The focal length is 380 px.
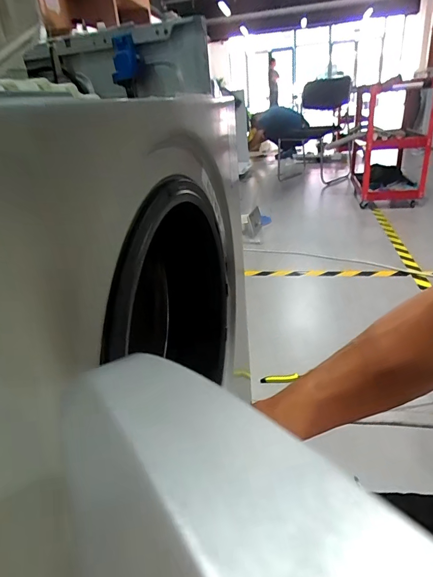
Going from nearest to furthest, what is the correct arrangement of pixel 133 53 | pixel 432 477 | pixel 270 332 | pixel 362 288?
pixel 133 53
pixel 432 477
pixel 270 332
pixel 362 288

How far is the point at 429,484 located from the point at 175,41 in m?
0.963

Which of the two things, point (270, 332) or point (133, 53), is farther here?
point (270, 332)

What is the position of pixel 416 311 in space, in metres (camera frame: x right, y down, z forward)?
(0.177, 0.020, 0.335)

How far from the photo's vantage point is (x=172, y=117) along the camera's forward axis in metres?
0.314

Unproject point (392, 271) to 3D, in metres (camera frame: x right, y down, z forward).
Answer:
(0.718, -0.070, 1.547)

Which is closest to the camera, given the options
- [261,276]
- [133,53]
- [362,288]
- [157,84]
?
[133,53]

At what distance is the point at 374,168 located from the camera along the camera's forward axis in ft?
8.031

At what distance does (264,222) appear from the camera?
7.312 feet

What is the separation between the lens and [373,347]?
1.087 ft

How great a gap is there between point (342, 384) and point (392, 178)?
95.85 inches

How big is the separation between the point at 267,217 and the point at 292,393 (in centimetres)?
202.1

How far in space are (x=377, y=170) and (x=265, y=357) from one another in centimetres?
178.6

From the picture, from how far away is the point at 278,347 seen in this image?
126.2 centimetres

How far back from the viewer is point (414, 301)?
13.56 inches

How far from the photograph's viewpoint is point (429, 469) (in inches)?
32.33

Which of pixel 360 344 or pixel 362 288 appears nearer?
pixel 360 344

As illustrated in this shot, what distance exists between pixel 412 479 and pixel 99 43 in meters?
1.006

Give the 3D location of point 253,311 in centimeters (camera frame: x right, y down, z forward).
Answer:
(13.1, 8.1, 133.0)

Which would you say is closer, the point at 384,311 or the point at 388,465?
the point at 388,465

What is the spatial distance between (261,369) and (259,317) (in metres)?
0.195

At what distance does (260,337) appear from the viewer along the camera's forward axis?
4.165 feet

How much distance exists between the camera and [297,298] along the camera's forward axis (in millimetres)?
1417
